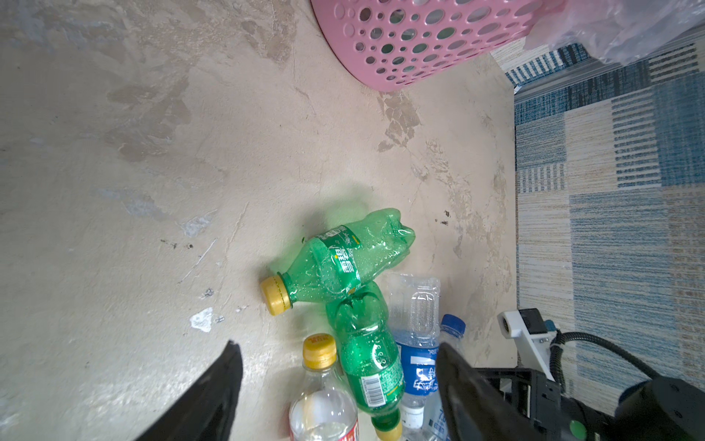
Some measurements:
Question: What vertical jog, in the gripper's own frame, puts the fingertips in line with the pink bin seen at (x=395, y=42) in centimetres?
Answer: up by 12.0

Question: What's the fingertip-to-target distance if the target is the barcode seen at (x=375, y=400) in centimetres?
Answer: 18.3

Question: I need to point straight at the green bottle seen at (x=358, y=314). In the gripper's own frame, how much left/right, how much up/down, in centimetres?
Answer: right by 2.0 / down by 9.4

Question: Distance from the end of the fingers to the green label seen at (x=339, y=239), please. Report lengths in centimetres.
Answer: 13.4

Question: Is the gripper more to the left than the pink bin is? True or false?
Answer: True

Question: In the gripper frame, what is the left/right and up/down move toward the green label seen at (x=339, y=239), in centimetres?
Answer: right by 0.2 / down by 3.3

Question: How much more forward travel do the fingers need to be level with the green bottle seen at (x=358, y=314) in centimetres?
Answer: 10.4

